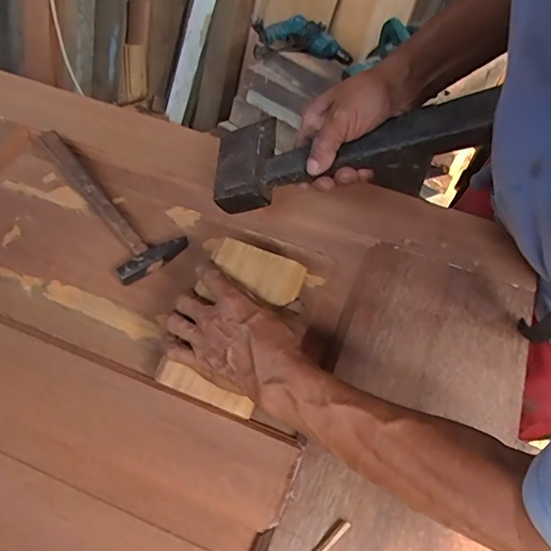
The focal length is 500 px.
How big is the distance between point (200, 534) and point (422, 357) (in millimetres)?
282

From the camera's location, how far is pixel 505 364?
0.538 metres

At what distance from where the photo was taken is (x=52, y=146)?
0.701m

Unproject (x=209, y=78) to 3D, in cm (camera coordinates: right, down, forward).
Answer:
(-22.0, -66.2, 168.2)

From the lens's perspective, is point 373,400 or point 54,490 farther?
point 54,490

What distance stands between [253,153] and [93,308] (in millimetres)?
252

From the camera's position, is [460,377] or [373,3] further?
[373,3]

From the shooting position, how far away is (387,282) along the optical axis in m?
0.594

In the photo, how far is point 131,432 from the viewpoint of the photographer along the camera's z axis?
0.495 m

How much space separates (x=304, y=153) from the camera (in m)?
0.517

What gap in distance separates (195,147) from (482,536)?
56.9cm

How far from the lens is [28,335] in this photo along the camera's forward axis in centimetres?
53.3

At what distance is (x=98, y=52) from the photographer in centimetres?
174.9

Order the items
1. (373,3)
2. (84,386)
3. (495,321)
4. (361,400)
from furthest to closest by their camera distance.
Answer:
(373,3) > (495,321) > (84,386) > (361,400)

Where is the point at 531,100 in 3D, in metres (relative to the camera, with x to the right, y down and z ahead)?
(0.178, -0.122, 0.349)

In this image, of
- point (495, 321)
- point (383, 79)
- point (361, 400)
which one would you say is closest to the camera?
point (361, 400)

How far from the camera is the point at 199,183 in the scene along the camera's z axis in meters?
0.682

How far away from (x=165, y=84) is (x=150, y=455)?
181.0cm

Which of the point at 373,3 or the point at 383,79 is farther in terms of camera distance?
the point at 373,3

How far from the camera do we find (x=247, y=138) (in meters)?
0.580

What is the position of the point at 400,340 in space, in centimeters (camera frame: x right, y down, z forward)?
(13.7, 7.1, 55.2)

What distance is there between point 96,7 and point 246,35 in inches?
20.90

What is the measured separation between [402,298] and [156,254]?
11.49 inches
